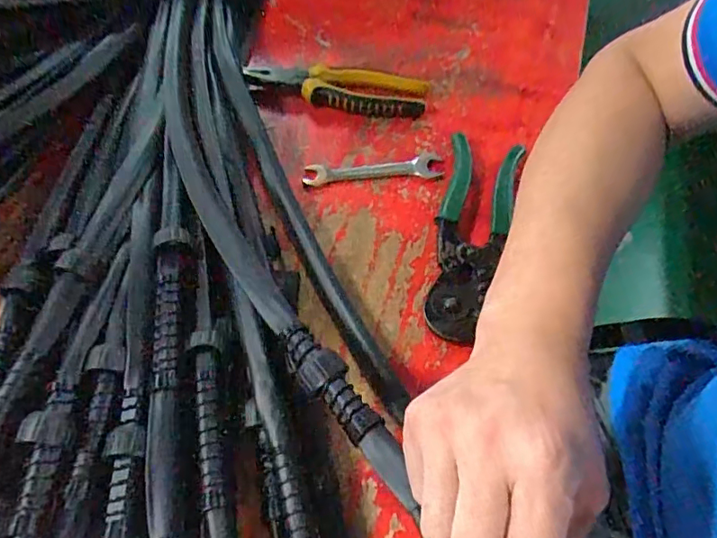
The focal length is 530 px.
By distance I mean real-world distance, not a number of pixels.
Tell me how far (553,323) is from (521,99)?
0.357m

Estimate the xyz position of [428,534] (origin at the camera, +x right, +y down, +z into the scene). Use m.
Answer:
(0.031, 0.119, 0.238)

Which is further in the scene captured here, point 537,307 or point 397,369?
point 397,369

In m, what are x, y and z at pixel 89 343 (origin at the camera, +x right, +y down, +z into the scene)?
(-0.183, 0.051, 0.363)

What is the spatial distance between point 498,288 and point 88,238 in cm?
31.6

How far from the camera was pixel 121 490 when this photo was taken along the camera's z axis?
0.320 m

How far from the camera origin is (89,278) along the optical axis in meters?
0.395

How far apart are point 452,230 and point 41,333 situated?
32.9 centimetres

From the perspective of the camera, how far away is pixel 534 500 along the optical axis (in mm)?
217

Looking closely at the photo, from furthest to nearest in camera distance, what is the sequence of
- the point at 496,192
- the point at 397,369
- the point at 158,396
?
the point at 496,192 > the point at 397,369 > the point at 158,396

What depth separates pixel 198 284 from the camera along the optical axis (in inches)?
15.41

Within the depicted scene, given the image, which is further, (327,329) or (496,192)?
(496,192)

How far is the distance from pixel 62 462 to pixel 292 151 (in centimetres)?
32.9

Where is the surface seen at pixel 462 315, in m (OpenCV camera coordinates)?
(0.084, 0.038, 0.424)

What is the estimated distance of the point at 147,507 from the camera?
1.030 ft

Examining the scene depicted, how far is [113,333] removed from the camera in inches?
14.44

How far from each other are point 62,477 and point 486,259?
33.7 centimetres

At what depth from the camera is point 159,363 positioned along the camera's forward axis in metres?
0.355

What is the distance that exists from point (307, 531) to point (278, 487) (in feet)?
0.099

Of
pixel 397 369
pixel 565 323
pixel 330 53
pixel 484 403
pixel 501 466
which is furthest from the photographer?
pixel 330 53

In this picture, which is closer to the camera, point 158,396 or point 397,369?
point 158,396

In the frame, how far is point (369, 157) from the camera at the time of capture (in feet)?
1.721

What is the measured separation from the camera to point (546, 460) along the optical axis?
0.715ft
